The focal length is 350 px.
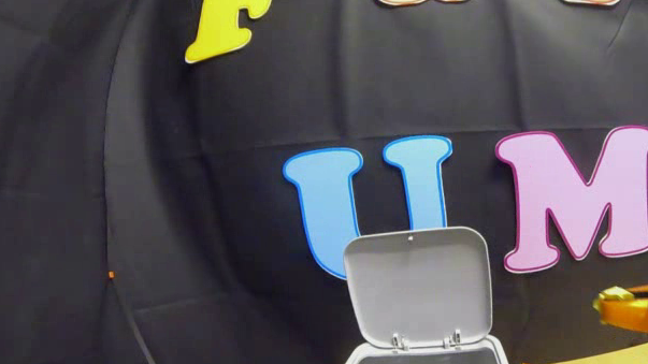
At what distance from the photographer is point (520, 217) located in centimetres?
57.8

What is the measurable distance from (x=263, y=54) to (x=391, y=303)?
2.023 ft

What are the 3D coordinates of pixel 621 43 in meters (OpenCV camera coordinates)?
(0.609, -0.374, 0.483)

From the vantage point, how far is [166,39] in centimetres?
77.3

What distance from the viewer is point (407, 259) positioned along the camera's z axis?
1.439 ft

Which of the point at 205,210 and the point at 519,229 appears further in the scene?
the point at 205,210

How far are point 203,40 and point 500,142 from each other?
0.729 metres

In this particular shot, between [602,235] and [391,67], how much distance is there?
1.940ft

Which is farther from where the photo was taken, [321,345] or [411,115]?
[321,345]

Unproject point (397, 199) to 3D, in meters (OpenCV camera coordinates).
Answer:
(0.139, 0.037, 0.646)

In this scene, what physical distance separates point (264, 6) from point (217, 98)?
26.2 centimetres

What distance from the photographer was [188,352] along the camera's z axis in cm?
72.5

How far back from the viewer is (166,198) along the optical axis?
760 millimetres

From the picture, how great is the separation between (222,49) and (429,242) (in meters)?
0.658

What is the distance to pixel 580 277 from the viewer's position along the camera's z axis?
0.544 metres

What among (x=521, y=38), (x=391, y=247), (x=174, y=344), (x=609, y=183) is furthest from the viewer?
(x=174, y=344)

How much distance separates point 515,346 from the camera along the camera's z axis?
0.604 meters

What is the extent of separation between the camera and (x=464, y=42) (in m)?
0.605

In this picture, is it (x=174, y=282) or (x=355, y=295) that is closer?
(x=355, y=295)

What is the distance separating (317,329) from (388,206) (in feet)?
1.231

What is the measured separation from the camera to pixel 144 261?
718mm

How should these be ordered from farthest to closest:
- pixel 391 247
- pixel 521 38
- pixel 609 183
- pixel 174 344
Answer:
pixel 174 344, pixel 521 38, pixel 609 183, pixel 391 247

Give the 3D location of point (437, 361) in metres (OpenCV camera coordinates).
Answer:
(0.154, 0.308, 0.431)
